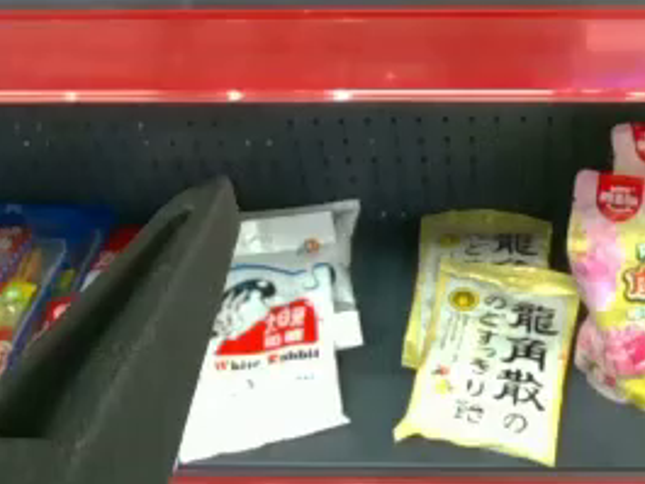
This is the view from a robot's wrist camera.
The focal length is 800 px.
The surface at (x=212, y=404) is at a depth of 28 inches.
In camera coordinates, the surface at (x=444, y=66) has a depth of 13 inches.
The camera depth at the surface at (x=300, y=468) is 26 inches.
Along the optical axis, the surface at (x=69, y=259) is offset behind the surface at (x=152, y=79) by 19 inches.
The surface at (x=115, y=463) is at a depth of 4 inches.
The estimated depth of the surface at (x=147, y=310) from the camera is 4 inches.
Straight-line distance, the surface at (x=300, y=468) to the surface at (x=444, y=66): 17 inches.
